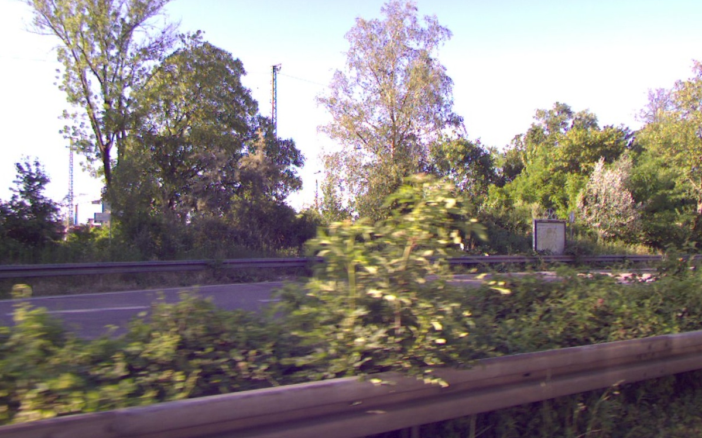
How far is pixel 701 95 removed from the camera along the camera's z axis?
39.0 meters

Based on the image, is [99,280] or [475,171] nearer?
[99,280]

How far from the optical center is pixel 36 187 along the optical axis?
17.5m

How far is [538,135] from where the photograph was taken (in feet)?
221

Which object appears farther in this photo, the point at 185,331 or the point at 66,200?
the point at 66,200

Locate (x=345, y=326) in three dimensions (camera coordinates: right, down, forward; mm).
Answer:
(-31, 529, 2943)

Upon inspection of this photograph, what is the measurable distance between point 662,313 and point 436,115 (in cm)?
2410

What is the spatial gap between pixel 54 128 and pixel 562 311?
38508mm

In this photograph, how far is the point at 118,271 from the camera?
17.0 metres

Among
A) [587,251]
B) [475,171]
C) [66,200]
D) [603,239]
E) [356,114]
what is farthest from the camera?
[475,171]

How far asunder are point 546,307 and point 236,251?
57.6 feet

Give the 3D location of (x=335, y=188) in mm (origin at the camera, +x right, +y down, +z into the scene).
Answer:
(-777, -1408, 27418)

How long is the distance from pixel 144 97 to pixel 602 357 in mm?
33281

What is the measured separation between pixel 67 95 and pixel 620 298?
39.0 meters

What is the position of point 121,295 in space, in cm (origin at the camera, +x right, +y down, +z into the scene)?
(-568, 181, 1381)

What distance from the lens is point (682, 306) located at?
5.36 meters

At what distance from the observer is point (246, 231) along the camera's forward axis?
22.6 metres

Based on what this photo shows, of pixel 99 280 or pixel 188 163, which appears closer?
pixel 99 280

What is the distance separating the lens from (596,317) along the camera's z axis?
4639 millimetres

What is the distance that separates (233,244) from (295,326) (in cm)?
1875

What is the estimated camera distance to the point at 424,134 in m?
26.9

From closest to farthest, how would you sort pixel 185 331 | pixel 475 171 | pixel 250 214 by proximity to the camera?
pixel 185 331 → pixel 250 214 → pixel 475 171

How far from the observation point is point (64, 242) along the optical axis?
17605mm
